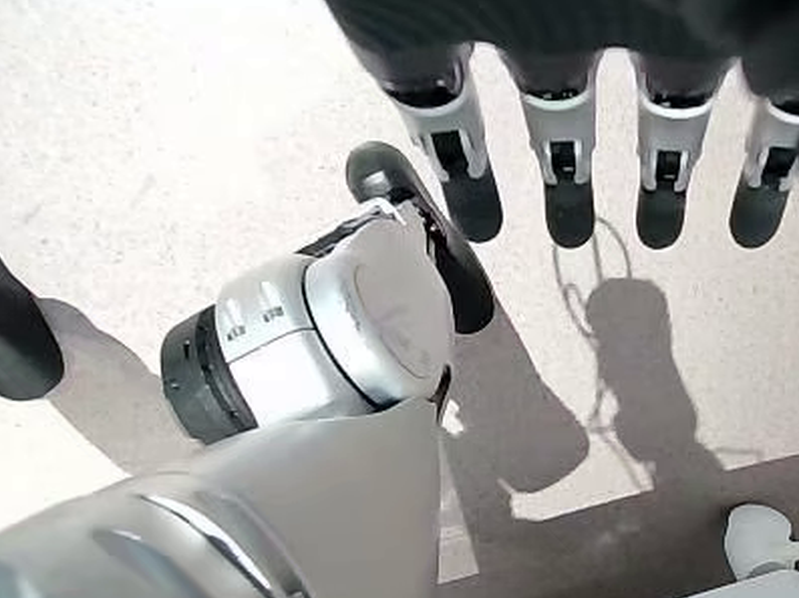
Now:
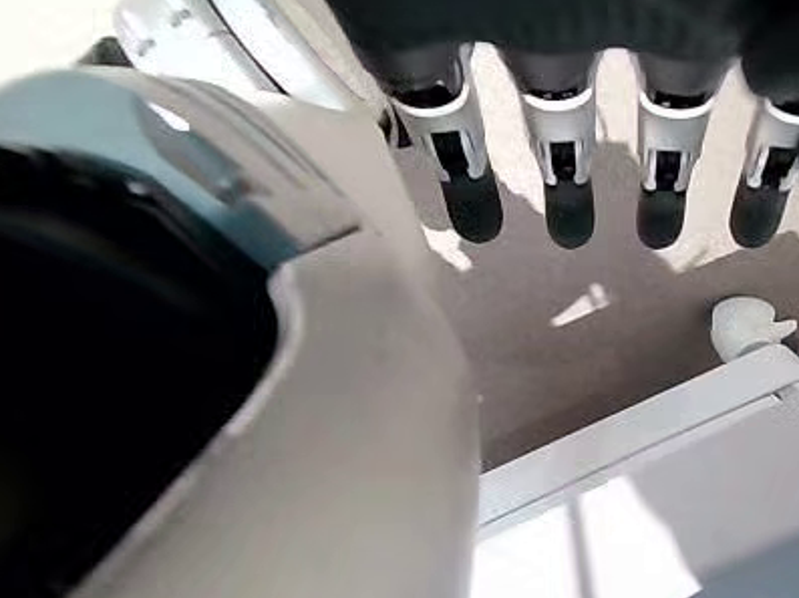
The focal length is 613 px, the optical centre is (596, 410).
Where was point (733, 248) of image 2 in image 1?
[754, 460]
